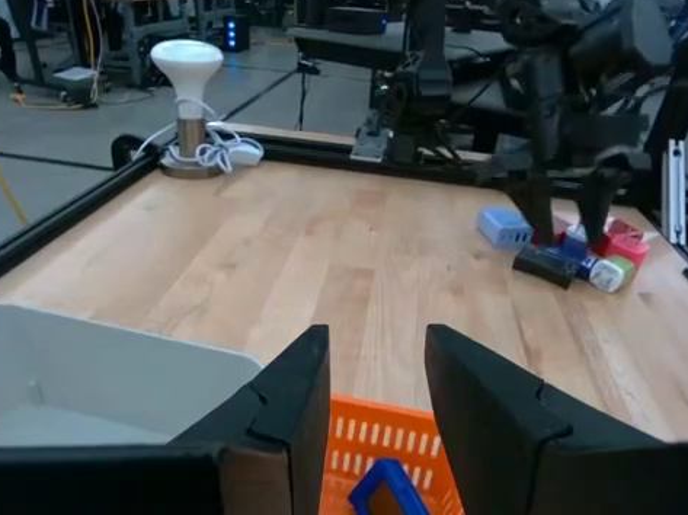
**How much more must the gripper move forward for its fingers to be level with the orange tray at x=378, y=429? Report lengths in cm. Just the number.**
12.6

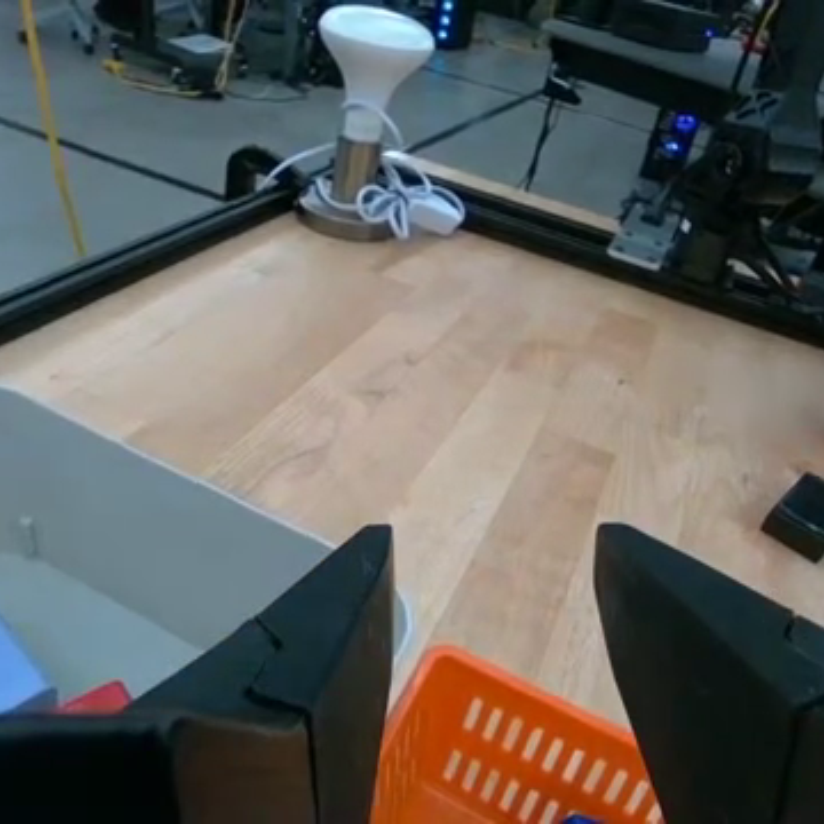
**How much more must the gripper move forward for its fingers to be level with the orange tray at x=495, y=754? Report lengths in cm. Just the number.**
9.5

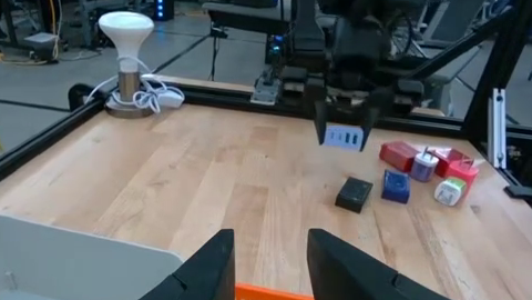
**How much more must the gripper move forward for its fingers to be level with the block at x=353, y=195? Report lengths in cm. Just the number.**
33.9

